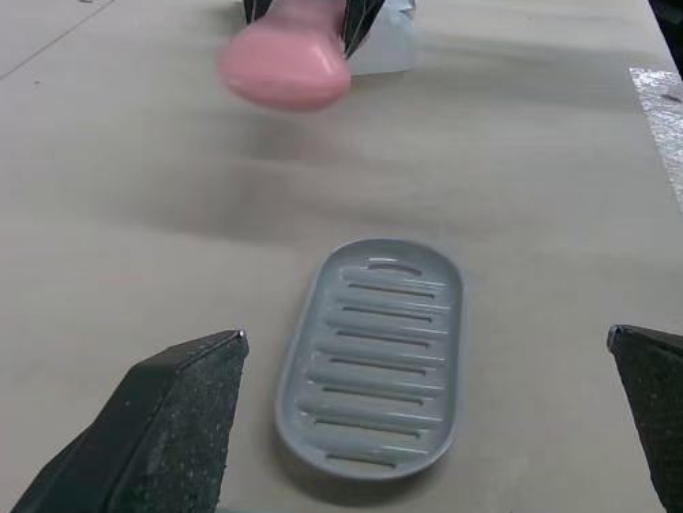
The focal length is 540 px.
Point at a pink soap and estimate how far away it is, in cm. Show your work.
Pixel: (284, 63)
Opposite edges: (221, 54), (341, 45)
Span in pixels = sqrt((341 - 221)**2 + (54 - 45)**2) = 120 px
Actual span ~ 4.2 cm
Distance = focal length * actual span / span in pixels = 540 * 4.2 / 120 = 18.9 cm
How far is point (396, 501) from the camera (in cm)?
15.2
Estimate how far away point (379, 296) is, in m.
0.201
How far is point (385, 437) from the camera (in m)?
0.161
